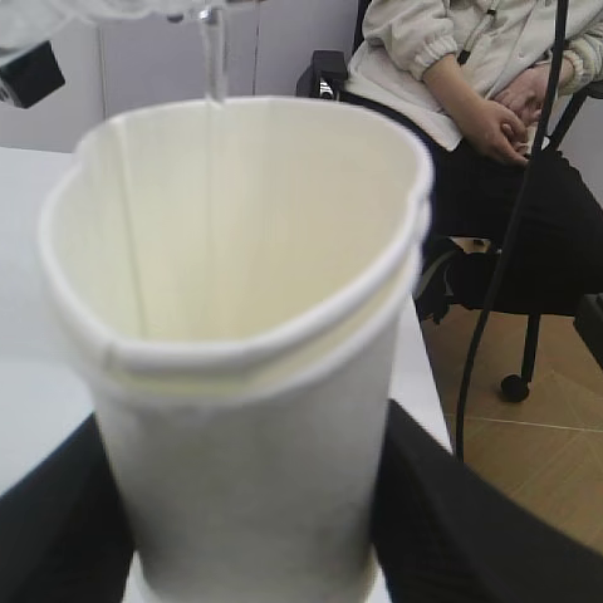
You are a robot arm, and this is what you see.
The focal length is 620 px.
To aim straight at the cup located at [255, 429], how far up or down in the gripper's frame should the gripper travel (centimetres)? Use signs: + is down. -2.9
